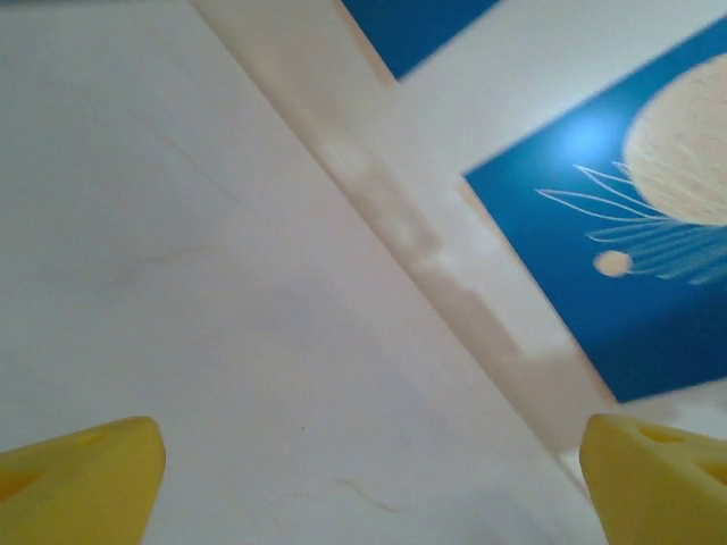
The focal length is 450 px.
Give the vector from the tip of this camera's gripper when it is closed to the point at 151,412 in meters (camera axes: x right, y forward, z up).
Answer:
(-0.126, 0.166, -0.048)

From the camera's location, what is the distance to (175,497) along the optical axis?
0.819 feet

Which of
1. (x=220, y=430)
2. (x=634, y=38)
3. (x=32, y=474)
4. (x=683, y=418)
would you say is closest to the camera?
(x=32, y=474)

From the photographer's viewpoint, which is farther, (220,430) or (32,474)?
(220,430)

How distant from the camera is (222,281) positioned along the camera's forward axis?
1.126 feet

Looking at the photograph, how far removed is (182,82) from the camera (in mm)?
405

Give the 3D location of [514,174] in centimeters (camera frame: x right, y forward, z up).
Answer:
(16.7, 49.7, 10.9)

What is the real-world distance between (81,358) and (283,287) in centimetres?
17.5

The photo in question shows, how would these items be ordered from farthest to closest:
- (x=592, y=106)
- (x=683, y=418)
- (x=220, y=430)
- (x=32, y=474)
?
(x=683, y=418), (x=592, y=106), (x=220, y=430), (x=32, y=474)

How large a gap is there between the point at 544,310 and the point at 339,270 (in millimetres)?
290

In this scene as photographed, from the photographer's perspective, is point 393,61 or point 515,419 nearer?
point 393,61

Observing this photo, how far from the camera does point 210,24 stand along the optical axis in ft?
1.584

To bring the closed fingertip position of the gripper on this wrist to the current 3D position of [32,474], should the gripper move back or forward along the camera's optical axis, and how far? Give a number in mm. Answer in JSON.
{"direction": "back", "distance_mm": 22}

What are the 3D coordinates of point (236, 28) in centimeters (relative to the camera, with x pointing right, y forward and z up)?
(-13.9, 48.2, 26.5)

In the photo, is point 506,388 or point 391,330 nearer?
point 391,330

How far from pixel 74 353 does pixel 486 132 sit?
1.390 ft

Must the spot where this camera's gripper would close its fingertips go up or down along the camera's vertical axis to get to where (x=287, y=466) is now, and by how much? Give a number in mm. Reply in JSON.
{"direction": "down", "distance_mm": 104}

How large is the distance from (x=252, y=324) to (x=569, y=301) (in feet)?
1.346

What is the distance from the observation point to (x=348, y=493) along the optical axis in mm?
350

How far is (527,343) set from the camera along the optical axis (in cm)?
61.5

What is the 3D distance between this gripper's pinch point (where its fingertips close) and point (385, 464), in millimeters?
335

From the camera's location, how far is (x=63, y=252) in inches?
10.20

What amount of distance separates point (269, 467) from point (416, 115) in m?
0.376

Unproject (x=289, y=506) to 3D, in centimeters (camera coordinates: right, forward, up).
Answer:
(-5.1, 30.4, -16.1)

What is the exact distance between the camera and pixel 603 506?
8.6 cm

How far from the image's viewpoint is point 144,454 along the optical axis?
88 mm

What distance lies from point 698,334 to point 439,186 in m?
0.373
